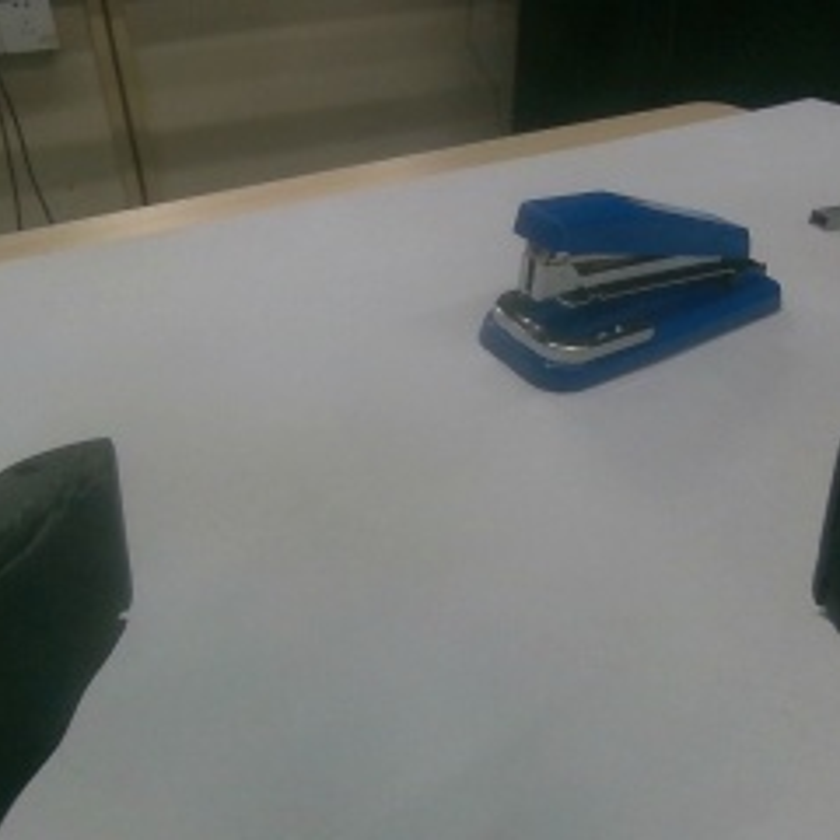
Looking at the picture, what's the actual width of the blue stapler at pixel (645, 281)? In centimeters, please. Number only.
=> 6.9
